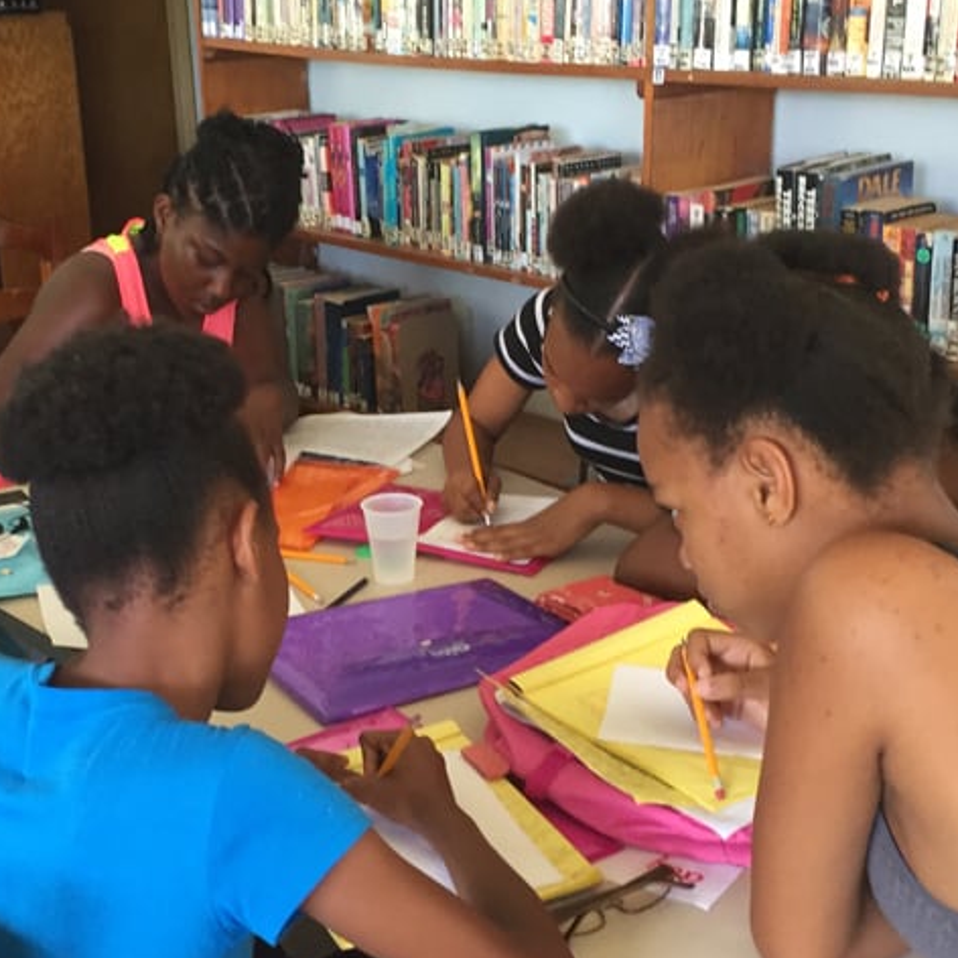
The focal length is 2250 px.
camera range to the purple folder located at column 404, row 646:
87 in
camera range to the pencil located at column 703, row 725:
76 in
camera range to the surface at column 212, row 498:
67 in
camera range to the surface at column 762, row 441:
65 in
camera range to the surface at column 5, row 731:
66 in
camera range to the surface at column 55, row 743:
65 in
